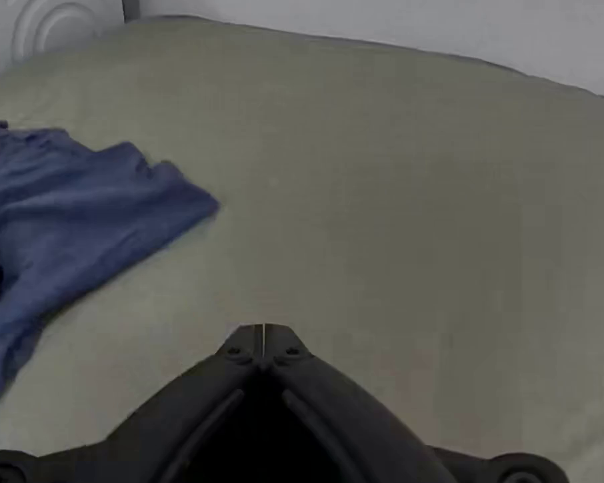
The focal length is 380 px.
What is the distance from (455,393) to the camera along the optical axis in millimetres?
226

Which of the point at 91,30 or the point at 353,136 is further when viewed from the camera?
the point at 91,30

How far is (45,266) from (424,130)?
0.476m

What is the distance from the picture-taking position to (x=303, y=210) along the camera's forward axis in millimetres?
353

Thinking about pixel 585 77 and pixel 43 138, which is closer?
pixel 43 138

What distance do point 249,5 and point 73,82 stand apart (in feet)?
2.250

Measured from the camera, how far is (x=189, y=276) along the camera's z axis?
0.953ft

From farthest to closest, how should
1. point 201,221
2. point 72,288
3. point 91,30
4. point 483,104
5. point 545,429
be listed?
point 91,30, point 483,104, point 201,221, point 72,288, point 545,429

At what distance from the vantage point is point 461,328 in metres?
0.263

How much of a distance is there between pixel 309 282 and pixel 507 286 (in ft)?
0.540

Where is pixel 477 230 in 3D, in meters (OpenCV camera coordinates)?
(0.166, -0.005, 0.339)

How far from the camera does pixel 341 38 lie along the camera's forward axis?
0.913 m

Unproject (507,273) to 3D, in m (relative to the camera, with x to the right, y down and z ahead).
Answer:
(0.176, 0.034, 0.300)

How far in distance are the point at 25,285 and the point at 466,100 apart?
677 millimetres

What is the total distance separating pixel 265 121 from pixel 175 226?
22.9 cm

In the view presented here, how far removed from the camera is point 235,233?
328mm

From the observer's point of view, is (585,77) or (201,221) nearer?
(201,221)

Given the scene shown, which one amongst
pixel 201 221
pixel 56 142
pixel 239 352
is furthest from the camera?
pixel 56 142

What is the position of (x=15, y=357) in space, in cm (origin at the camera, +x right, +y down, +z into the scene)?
(-20.1, 9.6, 21.7)

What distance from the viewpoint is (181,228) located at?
325 millimetres

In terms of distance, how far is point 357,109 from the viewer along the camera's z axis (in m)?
0.531

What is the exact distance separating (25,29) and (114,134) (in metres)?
0.794

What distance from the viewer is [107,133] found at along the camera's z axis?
44.9 cm
